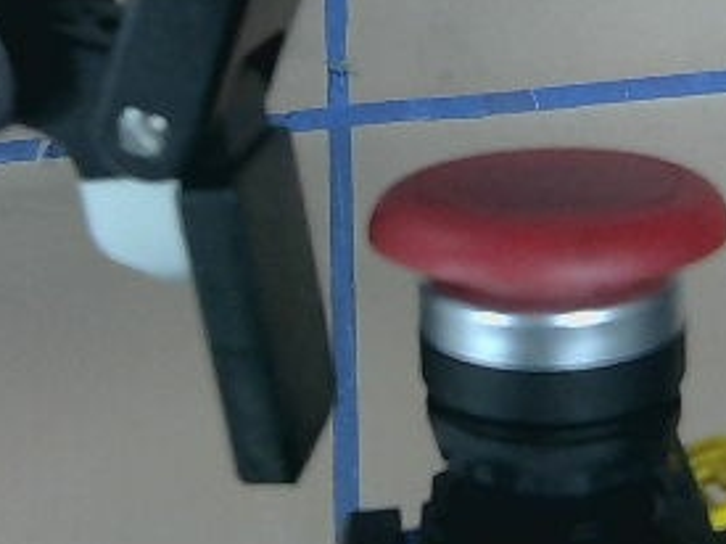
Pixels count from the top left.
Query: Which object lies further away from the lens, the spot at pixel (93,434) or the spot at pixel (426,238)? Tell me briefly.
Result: The spot at pixel (93,434) is farther.
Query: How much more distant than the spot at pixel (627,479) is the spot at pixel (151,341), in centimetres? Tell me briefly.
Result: Around 38.4 cm, I think.
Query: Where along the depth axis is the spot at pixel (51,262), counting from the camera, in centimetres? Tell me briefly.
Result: Estimated at 53.1 cm.
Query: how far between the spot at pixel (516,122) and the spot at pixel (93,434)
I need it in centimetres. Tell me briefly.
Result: I'd say 21.2 cm.
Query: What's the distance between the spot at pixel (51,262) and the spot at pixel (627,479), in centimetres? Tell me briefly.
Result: Approximately 43.2 cm.
